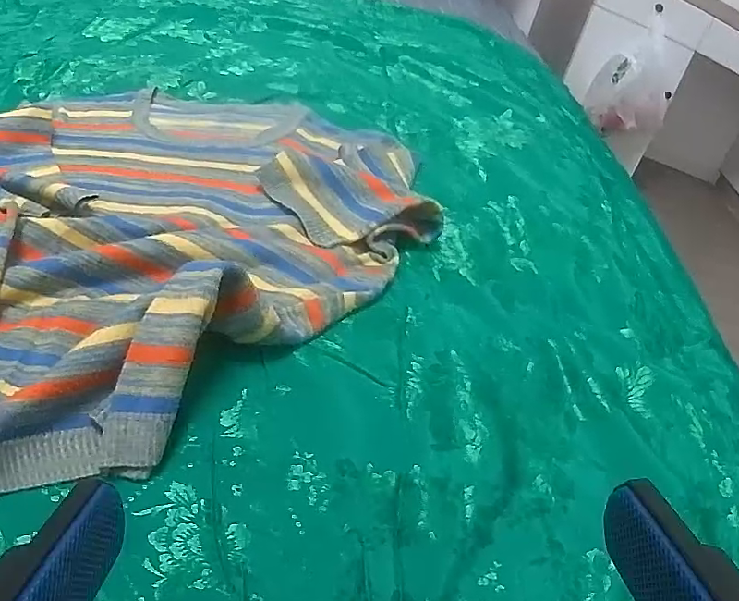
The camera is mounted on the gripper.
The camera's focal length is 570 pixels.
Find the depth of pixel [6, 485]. Estimated at 0.247 m.
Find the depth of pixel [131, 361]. Estimated at 0.282 m.
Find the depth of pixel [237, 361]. Estimated at 0.344 m.
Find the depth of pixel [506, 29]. Estimated at 1.302 m.
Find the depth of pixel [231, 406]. Estimated at 0.320 m.
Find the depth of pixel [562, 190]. Estimated at 0.610 m.
